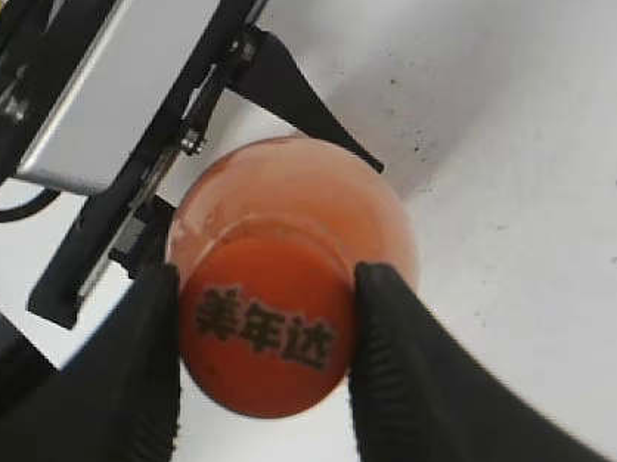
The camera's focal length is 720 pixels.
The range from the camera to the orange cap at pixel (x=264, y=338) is 11.6 cm.
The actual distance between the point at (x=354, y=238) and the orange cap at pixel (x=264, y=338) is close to 3.4 cm.
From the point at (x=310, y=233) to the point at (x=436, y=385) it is 4.6 cm.
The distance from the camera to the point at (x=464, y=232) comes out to 35.9 cm.
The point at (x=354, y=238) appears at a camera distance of 14.1 cm.
